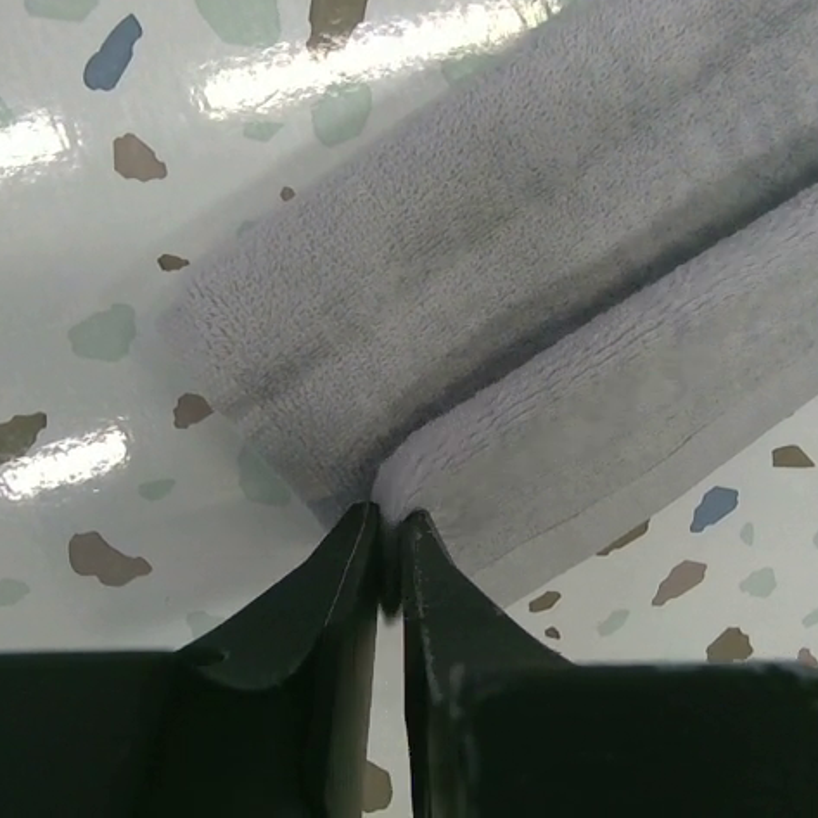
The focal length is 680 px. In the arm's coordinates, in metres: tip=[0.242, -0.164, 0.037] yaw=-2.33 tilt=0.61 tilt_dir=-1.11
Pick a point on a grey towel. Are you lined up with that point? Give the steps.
Grey towel: at (659, 116)
Where the gripper would land, going straight down: (374, 489)
Gap right in the image ≈ 0.072 m
Gap up in the image ≈ 0.089 m
Image right, in the arm's axes = (cos(yaw), sin(yaw)) = (cos(-2.33), sin(-2.33)) = (-0.688, -0.725)
Image up, in the arm's axes = (-sin(yaw), cos(yaw)) = (0.725, -0.688)
Move = gap right · image right + gap up · image up = 0.072 · (-0.688, -0.725) + 0.089 · (0.725, -0.688) = (0.015, -0.113) m
New position = tip + move = (0.242, -0.164) + (0.015, -0.113) = (0.257, -0.277) m
Distance to move = √(0.015² + (-0.113)²) = 0.114 m
Lined up (within 0.02 m)? 0.114 ≥ 0.02, so no
